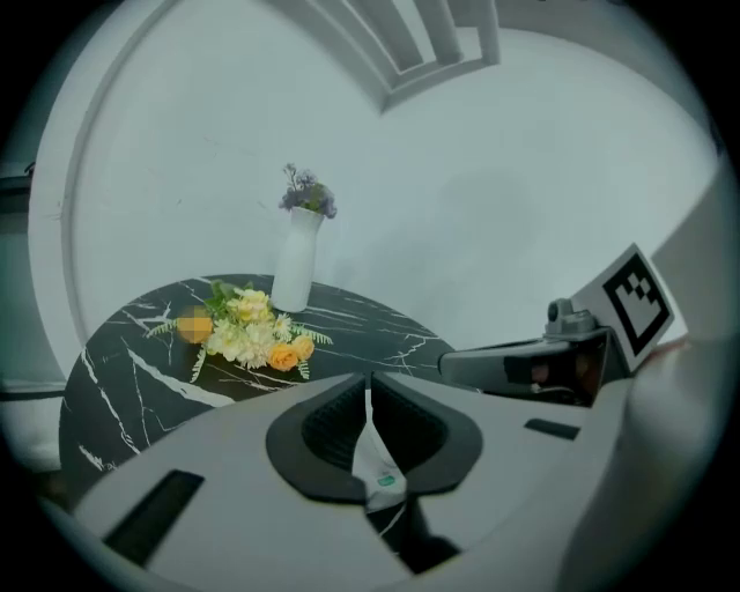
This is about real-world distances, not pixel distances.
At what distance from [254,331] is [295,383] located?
3.62 inches

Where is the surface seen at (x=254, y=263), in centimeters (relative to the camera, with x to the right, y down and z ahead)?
(-39.8, -10.3, 53.6)

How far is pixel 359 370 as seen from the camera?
29.0cm

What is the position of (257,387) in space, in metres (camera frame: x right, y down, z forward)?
(-0.145, 0.123, 0.185)

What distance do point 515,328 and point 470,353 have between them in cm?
52.5

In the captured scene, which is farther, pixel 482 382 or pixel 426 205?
pixel 426 205

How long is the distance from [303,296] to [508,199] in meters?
0.70

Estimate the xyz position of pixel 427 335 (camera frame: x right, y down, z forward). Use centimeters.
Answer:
(18.4, 13.9, 53.5)

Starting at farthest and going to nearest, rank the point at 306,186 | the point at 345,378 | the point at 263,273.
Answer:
1. the point at 263,273
2. the point at 306,186
3. the point at 345,378

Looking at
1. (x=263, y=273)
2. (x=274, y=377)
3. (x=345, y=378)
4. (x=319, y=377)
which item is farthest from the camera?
(x=263, y=273)

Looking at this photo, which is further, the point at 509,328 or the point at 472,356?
the point at 509,328

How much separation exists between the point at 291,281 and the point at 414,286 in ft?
1.42

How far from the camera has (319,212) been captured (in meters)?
0.35

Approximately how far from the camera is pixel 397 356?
1.217 feet

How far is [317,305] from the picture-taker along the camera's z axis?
1.606 feet

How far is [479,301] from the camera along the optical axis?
0.52m

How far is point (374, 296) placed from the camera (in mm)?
730

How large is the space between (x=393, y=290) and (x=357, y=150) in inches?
25.71

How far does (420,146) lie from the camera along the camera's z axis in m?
0.58

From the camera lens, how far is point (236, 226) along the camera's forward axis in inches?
17.22

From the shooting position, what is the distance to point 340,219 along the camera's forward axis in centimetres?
76.1

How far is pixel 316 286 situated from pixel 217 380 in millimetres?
499

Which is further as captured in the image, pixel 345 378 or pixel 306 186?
pixel 306 186
